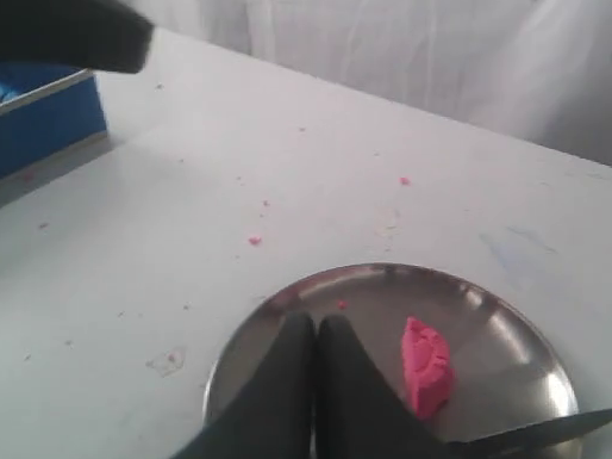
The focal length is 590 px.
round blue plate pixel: Not in the image.
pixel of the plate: (x=507, y=334)
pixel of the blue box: (x=7, y=142)
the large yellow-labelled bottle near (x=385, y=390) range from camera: Not in frame.
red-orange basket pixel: Red-orange basket not visible.
